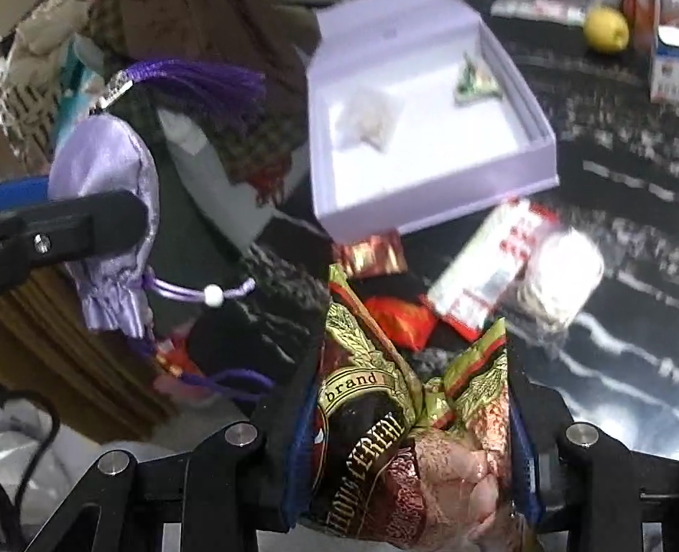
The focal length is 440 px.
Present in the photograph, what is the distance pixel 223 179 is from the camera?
3.193ft

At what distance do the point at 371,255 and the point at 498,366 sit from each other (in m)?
0.296

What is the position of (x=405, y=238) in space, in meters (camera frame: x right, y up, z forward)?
(0.061, 0.034, 0.403)

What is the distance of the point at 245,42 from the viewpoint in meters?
0.909

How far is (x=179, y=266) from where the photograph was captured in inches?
48.36

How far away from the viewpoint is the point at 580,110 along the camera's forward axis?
386 mm

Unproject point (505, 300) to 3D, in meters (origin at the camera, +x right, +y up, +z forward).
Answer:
(0.132, -0.021, 0.337)

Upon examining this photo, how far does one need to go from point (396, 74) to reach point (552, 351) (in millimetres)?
367

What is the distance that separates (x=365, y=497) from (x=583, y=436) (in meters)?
0.048

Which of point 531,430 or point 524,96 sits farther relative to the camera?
point 524,96

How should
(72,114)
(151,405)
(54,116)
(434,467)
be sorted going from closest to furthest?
1. (434,467)
2. (151,405)
3. (72,114)
4. (54,116)

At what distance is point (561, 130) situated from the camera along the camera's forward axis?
38.6 centimetres

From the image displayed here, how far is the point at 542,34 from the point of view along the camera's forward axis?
0.460 m

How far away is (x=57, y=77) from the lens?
1.536 m

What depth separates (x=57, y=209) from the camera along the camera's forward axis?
0.106m

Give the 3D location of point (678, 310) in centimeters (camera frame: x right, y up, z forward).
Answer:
(25.9, -3.4, 27.0)

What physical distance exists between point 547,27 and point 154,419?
1.424 meters

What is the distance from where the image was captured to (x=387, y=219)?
392 mm

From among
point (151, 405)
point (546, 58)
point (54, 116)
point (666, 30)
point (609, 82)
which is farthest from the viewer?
point (54, 116)

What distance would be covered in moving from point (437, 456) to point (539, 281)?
263mm

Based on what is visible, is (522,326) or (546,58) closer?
(522,326)

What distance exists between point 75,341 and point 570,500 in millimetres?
1162

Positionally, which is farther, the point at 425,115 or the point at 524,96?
the point at 425,115
